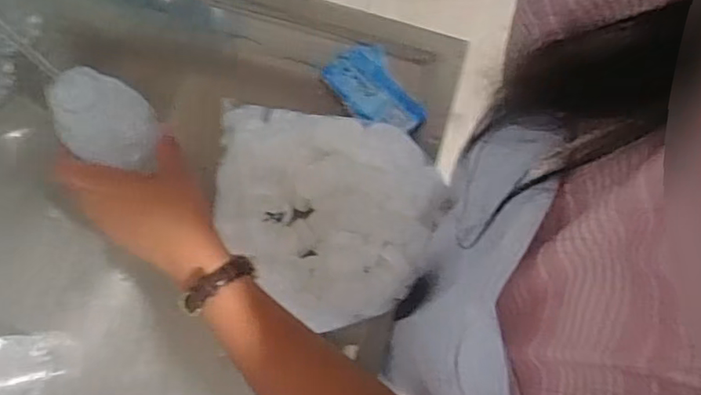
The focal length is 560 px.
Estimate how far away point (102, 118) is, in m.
0.36
